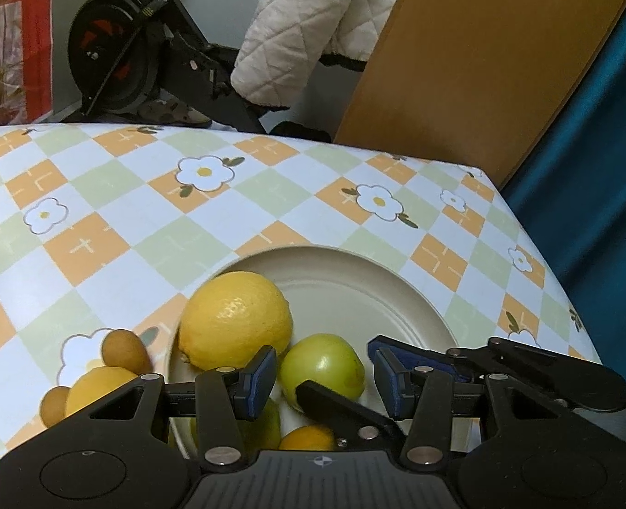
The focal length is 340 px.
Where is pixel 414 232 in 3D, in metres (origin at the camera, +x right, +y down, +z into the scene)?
(0.105, -0.023, 0.344)

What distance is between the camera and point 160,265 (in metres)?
0.234

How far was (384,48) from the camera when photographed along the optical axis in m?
0.460

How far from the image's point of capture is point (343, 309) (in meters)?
0.246

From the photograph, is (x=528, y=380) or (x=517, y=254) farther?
(x=517, y=254)

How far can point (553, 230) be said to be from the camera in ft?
1.596

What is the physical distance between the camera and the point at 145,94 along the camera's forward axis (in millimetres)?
955

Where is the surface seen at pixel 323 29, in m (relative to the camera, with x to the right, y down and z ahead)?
(0.017, -0.438, 0.564)

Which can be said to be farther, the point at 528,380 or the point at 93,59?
the point at 93,59

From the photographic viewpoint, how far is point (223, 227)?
275 millimetres

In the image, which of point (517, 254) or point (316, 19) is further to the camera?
point (316, 19)

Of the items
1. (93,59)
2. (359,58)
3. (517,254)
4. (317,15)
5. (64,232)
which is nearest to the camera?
(64,232)

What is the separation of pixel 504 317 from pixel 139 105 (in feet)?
3.952

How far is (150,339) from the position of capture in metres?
0.197

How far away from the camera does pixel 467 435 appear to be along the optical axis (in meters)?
0.181

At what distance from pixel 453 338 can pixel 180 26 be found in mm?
1025

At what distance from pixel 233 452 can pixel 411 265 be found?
273 millimetres

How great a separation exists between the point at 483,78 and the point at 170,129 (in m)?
0.455

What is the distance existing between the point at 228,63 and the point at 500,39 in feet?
2.249

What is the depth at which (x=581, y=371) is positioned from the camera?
0.126m

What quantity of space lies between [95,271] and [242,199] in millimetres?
144

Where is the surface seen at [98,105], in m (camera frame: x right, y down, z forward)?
(-0.790, -0.558, 0.998)

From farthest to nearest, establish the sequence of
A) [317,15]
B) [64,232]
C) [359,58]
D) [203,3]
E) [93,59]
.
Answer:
1. [203,3]
2. [93,59]
3. [359,58]
4. [317,15]
5. [64,232]
